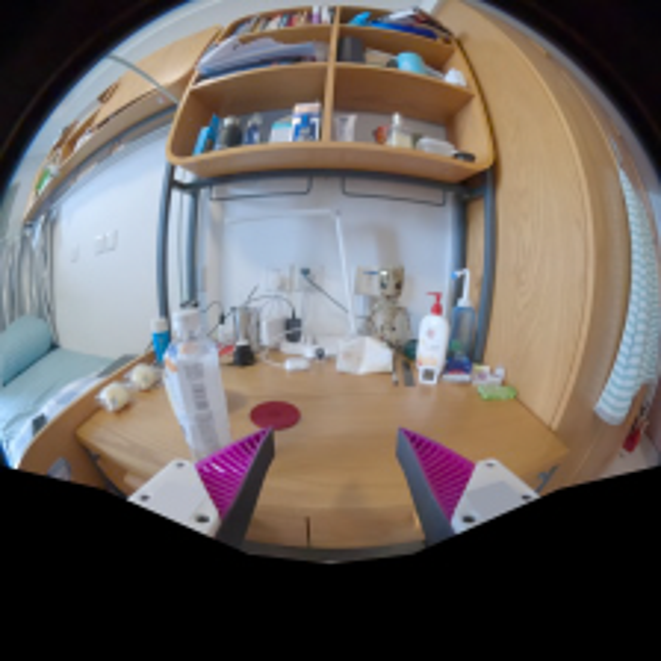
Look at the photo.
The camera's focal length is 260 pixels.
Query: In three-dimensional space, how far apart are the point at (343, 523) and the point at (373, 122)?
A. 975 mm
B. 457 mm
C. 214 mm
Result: A.
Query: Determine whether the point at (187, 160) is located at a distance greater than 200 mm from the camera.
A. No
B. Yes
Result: B.
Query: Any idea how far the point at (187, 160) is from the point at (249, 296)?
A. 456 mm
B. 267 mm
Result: A.
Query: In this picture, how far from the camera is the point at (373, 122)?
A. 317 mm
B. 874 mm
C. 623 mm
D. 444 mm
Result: C.
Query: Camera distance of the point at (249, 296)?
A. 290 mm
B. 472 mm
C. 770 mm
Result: C.
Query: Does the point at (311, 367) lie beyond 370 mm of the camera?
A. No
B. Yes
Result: B.
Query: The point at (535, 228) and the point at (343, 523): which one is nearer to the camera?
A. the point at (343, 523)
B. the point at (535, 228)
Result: A.
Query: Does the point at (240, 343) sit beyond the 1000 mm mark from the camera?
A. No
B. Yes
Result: A.
